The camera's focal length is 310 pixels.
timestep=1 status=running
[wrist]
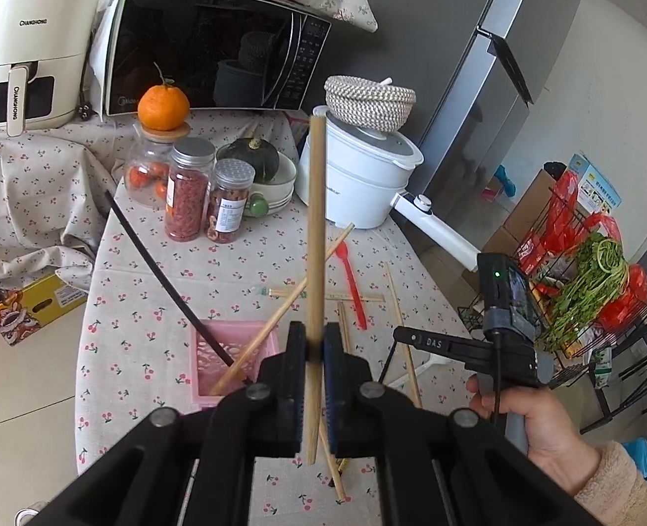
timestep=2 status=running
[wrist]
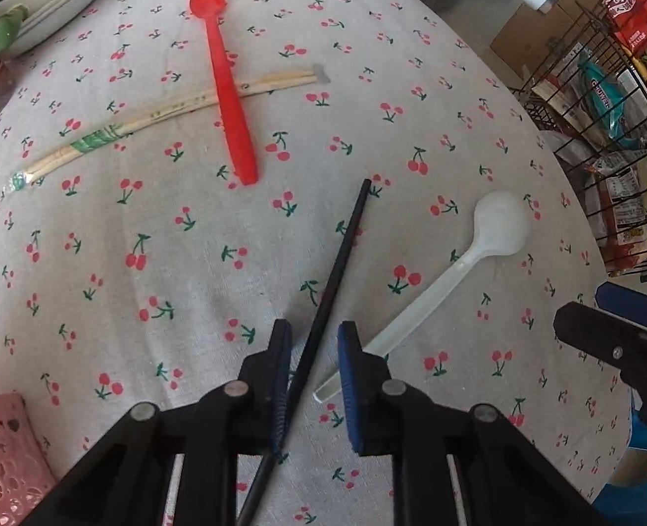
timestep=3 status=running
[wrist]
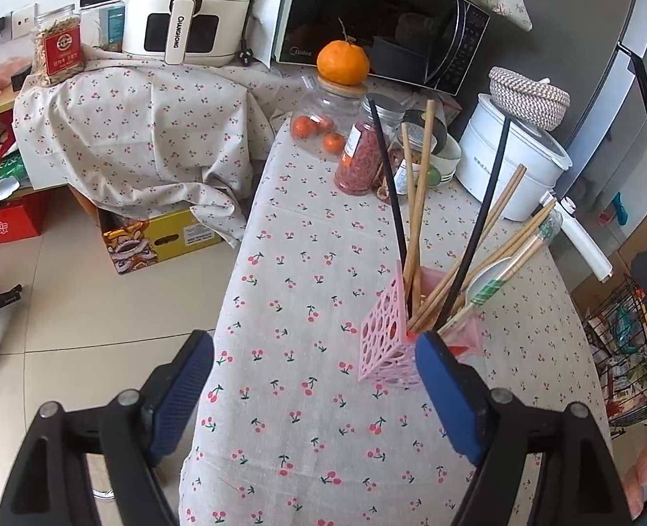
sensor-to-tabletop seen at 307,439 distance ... 23 cm
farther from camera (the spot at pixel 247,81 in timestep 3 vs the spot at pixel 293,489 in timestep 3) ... the spot at pixel 247,81 in timestep 3
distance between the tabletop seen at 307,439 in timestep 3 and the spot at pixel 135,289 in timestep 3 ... 54 cm
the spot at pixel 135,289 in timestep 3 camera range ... 58 cm
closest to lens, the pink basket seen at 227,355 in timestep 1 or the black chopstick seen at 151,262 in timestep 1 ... the black chopstick
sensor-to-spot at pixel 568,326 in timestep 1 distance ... 38 cm
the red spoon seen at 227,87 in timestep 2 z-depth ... 14 cm
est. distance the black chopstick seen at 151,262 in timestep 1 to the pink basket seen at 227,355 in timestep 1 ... 12 cm
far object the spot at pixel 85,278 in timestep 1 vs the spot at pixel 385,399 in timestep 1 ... the spot at pixel 85,278 in timestep 1
